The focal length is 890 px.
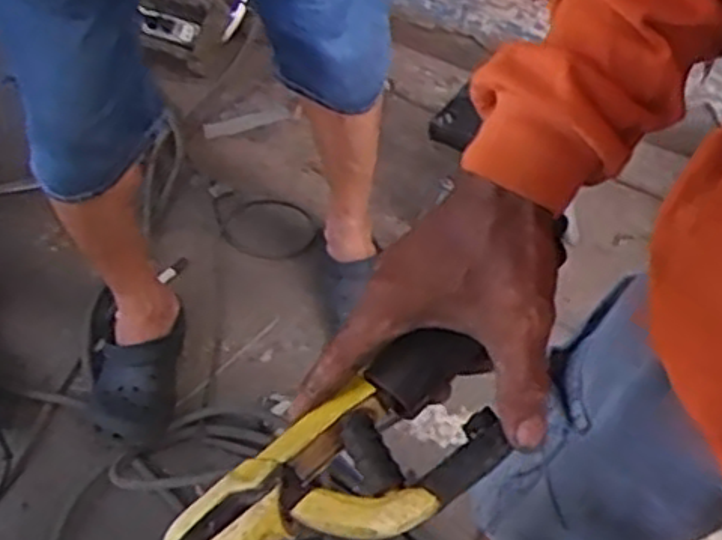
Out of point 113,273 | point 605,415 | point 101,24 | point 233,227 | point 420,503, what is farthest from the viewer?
point 233,227

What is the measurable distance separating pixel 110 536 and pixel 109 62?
60.6cm

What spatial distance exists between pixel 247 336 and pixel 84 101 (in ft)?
1.67

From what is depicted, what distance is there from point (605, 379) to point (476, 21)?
1.15 meters

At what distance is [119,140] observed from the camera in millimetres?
956

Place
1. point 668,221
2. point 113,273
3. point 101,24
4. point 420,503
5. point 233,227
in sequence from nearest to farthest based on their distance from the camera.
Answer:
point 420,503 < point 668,221 < point 101,24 < point 113,273 < point 233,227

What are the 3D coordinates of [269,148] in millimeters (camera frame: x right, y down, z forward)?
(-161, -215, 1604)

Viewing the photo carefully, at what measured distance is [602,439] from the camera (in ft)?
1.94

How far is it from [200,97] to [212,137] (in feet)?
0.39

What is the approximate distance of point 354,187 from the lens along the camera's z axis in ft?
4.00

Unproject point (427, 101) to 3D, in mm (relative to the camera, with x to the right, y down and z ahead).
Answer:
(123, -309, 1656)

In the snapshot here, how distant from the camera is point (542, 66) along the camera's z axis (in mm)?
395

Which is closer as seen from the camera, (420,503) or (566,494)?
(420,503)

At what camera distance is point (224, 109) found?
170.1 centimetres

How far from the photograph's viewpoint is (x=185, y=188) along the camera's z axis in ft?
4.86

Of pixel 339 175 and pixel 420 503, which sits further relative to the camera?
pixel 339 175

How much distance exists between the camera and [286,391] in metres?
1.26

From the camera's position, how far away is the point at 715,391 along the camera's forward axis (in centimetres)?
45.5

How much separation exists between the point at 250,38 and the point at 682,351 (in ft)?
4.58

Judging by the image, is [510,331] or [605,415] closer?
[510,331]

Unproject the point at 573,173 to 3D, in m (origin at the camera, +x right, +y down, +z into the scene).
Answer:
(0.097, -0.044, 0.407)

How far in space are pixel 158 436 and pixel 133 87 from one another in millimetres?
475

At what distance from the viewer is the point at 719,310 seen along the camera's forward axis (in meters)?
0.46
